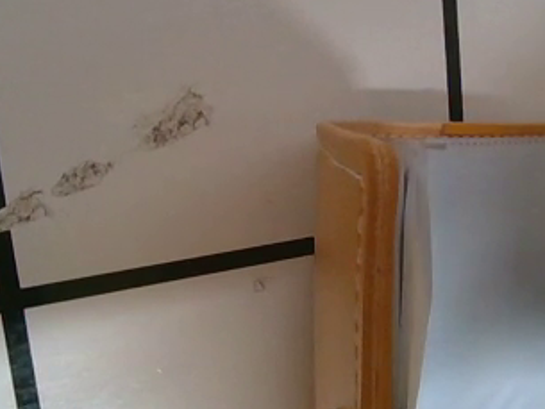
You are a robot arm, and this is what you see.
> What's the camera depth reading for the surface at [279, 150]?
151 mm
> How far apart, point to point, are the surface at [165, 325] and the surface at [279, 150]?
43 mm
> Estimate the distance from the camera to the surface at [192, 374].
151 mm
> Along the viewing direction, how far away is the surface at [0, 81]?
132 mm
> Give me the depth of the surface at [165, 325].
148 mm
